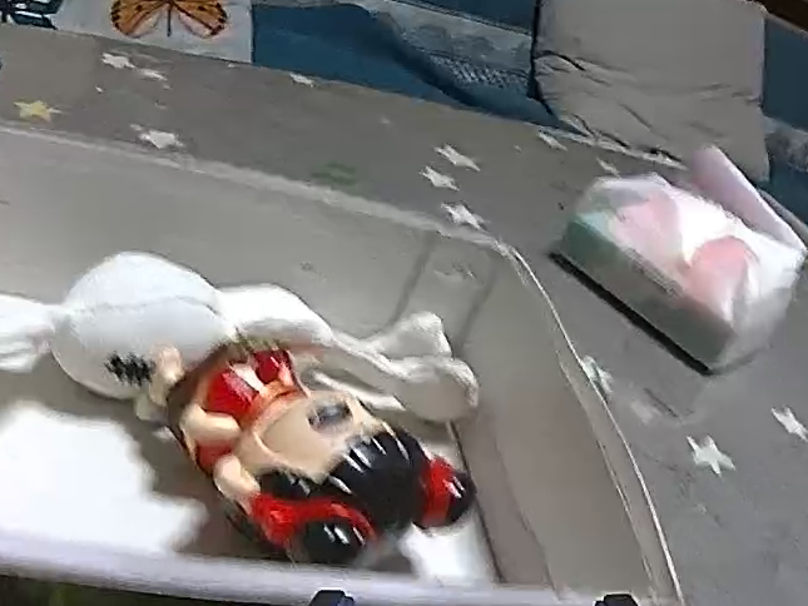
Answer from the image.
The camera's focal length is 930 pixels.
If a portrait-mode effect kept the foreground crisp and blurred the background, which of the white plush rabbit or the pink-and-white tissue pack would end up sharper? the white plush rabbit
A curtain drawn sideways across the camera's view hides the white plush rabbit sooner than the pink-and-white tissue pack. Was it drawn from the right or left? left
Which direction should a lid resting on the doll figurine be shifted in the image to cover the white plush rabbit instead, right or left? left
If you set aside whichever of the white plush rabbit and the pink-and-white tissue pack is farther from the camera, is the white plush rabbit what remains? yes
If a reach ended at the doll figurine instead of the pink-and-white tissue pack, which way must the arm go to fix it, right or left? right
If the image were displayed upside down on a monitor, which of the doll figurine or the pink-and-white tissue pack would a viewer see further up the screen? the doll figurine
